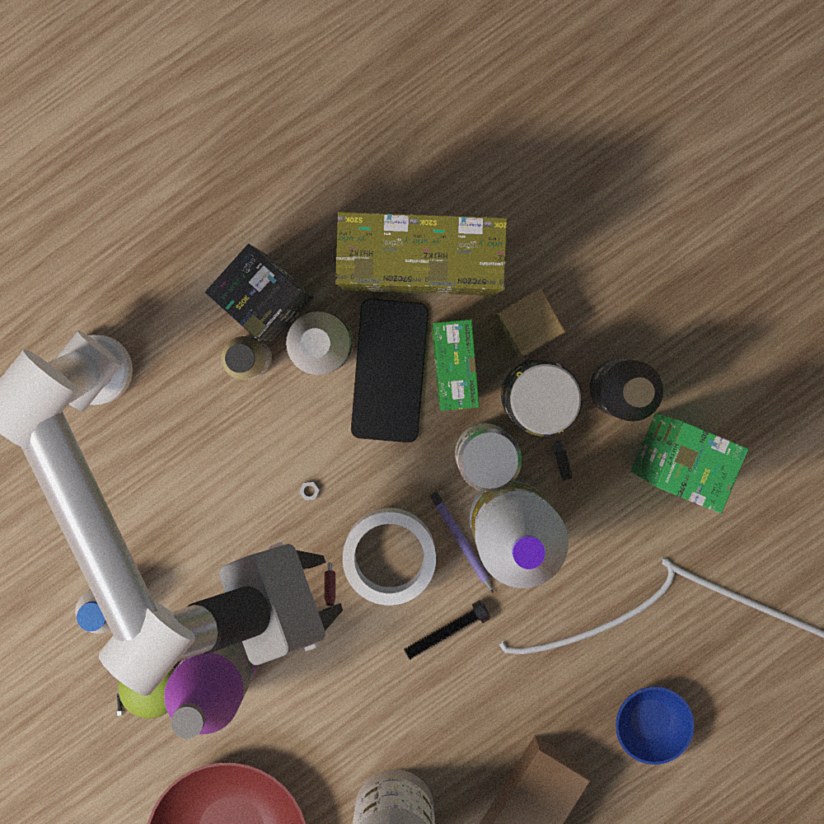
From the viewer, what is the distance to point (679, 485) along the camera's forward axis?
1.67m

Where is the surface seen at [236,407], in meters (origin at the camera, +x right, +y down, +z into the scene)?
(-0.194, -0.005, 1.867)

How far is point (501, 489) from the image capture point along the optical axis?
175.2 cm

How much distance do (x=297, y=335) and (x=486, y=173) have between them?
299 millimetres

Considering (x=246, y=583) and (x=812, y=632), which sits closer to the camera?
(x=246, y=583)

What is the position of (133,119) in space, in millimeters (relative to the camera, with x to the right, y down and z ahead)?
(-306, -320, 1854)

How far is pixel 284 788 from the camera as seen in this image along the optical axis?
5.999 feet

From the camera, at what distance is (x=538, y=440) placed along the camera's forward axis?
73.58 inches

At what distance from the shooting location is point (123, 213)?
185.8 centimetres

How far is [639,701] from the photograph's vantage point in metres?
1.88

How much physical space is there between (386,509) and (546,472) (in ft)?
0.60

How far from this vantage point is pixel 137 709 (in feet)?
5.99

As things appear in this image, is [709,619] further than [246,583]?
Yes

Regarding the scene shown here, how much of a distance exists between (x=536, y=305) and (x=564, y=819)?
0.55 metres

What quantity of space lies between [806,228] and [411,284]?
1.618ft

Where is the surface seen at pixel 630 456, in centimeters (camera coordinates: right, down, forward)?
(24.2, 5.0, 187.0)

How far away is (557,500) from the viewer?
1872 mm

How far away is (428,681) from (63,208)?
66.0 centimetres

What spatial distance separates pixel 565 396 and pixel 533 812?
45.5 centimetres

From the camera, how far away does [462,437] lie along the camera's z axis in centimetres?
182.0
